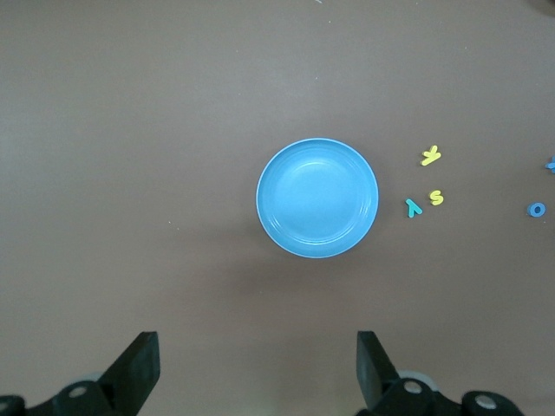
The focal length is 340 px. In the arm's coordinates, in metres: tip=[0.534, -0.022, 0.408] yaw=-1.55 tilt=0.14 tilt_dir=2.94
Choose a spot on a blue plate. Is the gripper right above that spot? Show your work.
Blue plate: at (316, 192)
Spot straight below the gripper: (281, 194)
Gap right in the picture ≈ 0.059 m
Gap up in the picture ≈ 0.002 m
Picture right, in the arm's axes = (cos(yaw), sin(yaw)) = (cos(-1.55), sin(-1.55)) = (0.021, -1.000)
Picture up, in the arm's axes = (-sin(yaw), cos(yaw)) = (1.000, 0.021)
Move = gap right × picture right + gap up × picture up = 0.059 × (0.021, -1.000) + 0.002 × (1.000, 0.021) = (0.003, -0.059) m
New position = tip + move = (0.534, -0.022) + (0.003, -0.059) = (0.537, -0.081) m
Distance to move = √(0.003² + (-0.059)²) = 0.059 m
Lined up (within 0.02 m)? 0.059 ≥ 0.02, so no
